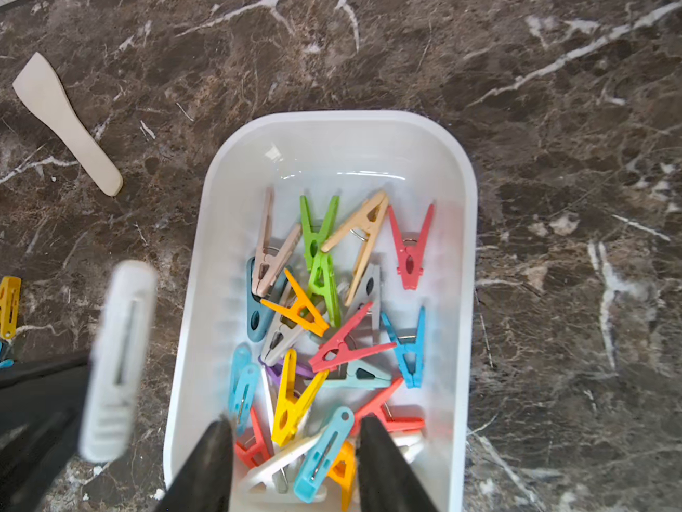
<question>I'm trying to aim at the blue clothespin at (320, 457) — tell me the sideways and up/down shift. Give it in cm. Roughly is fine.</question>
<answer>right: 2 cm, then down: 12 cm</answer>
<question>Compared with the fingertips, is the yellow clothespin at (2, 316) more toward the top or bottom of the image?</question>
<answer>top</answer>
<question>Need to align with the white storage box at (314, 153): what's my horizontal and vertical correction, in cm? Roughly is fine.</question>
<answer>right: 1 cm, then up: 3 cm</answer>
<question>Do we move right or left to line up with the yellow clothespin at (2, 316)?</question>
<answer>left</answer>
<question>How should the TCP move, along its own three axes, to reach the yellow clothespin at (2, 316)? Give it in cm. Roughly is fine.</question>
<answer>left: 29 cm, then down: 13 cm, then forward: 21 cm</answer>
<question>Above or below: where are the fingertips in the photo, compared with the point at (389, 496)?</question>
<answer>above</answer>
